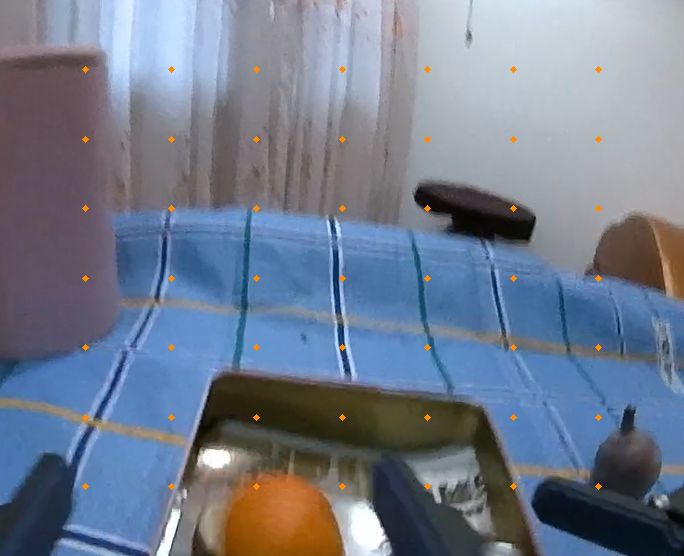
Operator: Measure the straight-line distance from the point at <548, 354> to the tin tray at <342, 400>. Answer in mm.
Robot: Going straight from the point at <548, 354> to the tin tray at <342, 400> covers 258 millimeters.
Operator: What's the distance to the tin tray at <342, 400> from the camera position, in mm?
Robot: In camera coordinates, the tin tray at <342, 400> has a depth of 239 millimeters.
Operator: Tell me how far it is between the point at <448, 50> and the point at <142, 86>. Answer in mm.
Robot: From the point at <448, 50> to the point at <142, 86> it is 1905 millimeters.
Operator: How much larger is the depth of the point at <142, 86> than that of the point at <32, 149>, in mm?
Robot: Relative to the camera, the point at <142, 86> is deeper than the point at <32, 149> by 814 millimeters.
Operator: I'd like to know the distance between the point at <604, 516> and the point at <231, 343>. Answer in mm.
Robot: The actual distance between the point at <604, 516> and the point at <231, 343> is close to 276 millimeters.
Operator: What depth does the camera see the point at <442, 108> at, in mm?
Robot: Looking through the camera, the point at <442, 108> is about 2499 millimeters away.
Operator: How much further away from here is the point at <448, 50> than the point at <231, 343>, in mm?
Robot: Relative to the point at <231, 343>, the point at <448, 50> is further back by 2043 millimeters.
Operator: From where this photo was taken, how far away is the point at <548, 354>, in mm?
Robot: The point at <548, 354> appears at a camera distance of 407 millimeters.
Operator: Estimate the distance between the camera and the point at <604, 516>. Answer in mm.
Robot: The camera depth at the point at <604, 516> is 123 millimeters.
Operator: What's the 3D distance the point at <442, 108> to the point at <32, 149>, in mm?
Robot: In the real scene, the point at <442, 108> and the point at <32, 149> are separated by 2547 millimeters, point to point.
